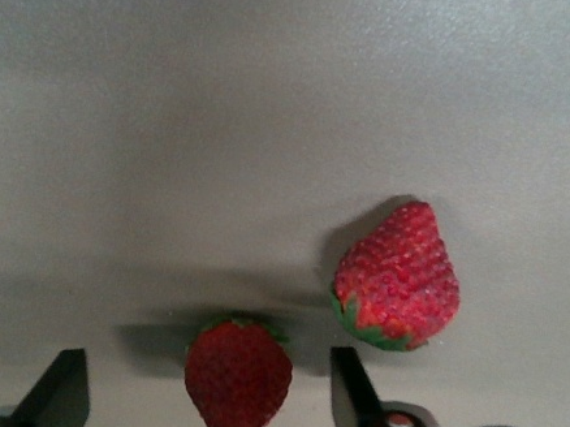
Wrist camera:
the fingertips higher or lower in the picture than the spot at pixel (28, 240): lower
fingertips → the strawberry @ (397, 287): 2.9 inches
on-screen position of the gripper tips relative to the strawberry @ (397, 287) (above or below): below
